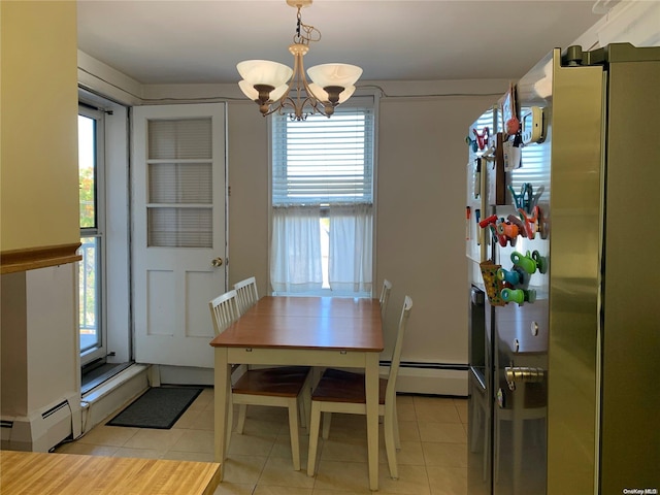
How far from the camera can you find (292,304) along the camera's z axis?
3033 millimetres

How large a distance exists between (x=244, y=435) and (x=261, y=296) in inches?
41.7

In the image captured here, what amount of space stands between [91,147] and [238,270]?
1.40 metres

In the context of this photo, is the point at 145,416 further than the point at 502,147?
Yes

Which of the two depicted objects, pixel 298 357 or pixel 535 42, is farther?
pixel 535 42

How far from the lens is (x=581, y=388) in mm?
1092

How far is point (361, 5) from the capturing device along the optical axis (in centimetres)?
214

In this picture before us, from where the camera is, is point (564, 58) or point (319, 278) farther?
point (319, 278)

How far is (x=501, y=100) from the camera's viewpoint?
1.43 m

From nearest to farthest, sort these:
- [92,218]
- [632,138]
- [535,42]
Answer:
[632,138], [535,42], [92,218]

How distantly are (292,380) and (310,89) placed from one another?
61.7 inches

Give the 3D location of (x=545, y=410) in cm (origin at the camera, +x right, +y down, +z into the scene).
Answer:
(53, 40, 112)

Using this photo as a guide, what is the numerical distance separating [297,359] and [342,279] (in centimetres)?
133

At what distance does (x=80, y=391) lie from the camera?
9.30ft

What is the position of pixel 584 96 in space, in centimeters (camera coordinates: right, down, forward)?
(59, -35, 105)

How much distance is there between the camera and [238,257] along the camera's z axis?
11.6ft

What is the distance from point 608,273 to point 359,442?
204 cm

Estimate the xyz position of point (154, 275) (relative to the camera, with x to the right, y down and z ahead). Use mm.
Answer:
(-1321, 213, 3426)

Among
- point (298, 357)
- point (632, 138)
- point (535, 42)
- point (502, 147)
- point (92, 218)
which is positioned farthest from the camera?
point (92, 218)

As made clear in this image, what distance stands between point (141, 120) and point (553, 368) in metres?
3.20

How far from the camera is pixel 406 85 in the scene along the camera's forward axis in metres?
3.36

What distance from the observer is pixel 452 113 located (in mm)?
3346

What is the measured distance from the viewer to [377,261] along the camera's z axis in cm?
344
